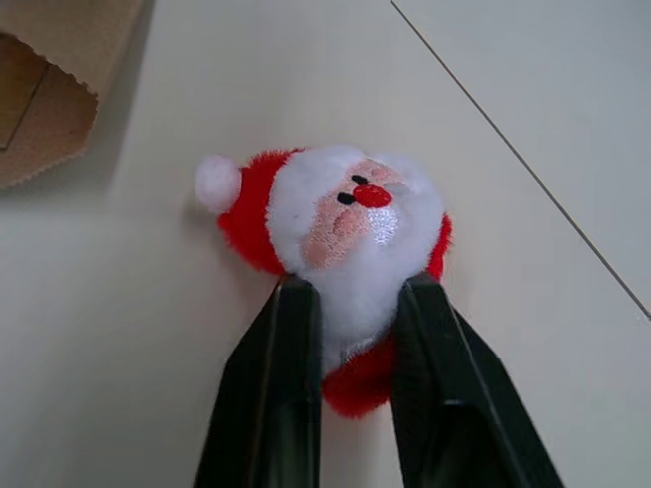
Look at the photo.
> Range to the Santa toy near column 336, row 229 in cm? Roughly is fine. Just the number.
9
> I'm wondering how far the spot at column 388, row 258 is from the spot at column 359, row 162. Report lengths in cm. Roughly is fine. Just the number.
3
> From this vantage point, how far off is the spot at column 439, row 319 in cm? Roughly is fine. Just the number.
7
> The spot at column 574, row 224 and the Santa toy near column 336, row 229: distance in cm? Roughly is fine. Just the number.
13
